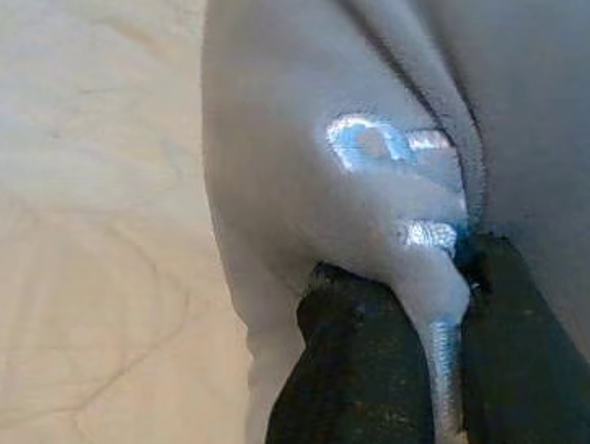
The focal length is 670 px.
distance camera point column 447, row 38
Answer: 9.4 cm
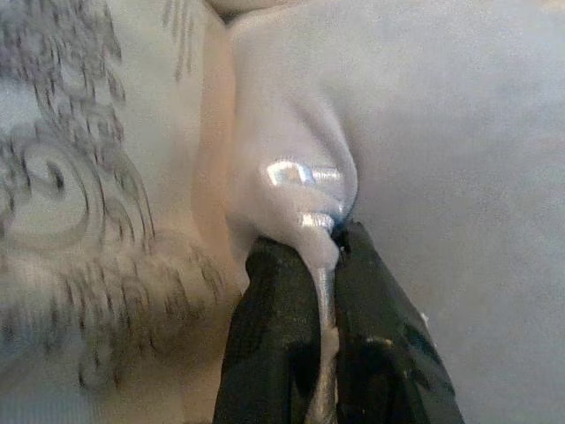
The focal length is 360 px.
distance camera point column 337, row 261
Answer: 7.3 cm
